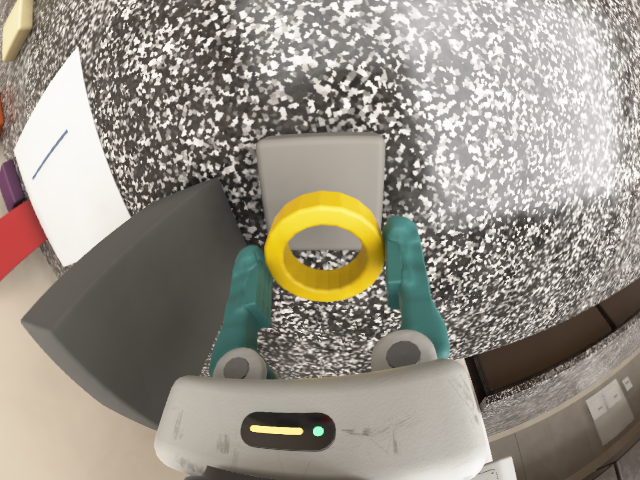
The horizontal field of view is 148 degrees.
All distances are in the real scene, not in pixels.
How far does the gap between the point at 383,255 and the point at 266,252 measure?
0.178ft

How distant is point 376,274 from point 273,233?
0.174ft

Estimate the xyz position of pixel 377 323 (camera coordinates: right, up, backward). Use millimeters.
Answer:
(69, -100, -281)

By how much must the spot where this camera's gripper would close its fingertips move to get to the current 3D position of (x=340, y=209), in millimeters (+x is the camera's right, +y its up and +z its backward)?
(6, 17, 23)

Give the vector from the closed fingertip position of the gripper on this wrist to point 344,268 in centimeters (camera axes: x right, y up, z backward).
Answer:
(1.1, -1.1, -1.3)

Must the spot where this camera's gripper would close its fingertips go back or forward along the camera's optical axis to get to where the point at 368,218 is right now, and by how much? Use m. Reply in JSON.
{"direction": "back", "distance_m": 0.017}

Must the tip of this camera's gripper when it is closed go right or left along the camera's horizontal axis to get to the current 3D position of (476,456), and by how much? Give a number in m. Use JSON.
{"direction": "right", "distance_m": 0.023}

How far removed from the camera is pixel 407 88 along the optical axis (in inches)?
6.11

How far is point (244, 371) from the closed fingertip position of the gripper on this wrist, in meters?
0.072

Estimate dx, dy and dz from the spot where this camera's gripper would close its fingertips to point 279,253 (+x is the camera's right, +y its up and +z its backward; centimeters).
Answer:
(-2.1, -0.1, 1.0)

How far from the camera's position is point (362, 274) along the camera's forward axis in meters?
0.119

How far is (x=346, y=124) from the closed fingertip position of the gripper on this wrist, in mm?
108

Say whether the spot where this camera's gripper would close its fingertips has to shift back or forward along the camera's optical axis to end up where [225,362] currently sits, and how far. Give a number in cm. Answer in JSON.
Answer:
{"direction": "back", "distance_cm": 5.3}

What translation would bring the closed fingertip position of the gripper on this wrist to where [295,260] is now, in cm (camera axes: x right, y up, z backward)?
(-1.6, -0.6, -1.1)

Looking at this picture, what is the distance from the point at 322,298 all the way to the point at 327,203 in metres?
0.054

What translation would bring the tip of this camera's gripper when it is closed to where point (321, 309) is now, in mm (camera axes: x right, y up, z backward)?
(-1, -74, -151)

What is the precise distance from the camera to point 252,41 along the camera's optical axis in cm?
14.2

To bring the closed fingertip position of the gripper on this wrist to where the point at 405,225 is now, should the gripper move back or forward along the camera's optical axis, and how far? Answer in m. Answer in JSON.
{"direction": "back", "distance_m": 0.021}

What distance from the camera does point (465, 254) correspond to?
22.4 cm

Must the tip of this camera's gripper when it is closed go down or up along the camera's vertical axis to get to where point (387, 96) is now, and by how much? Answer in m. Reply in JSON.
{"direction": "up", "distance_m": 0.113}
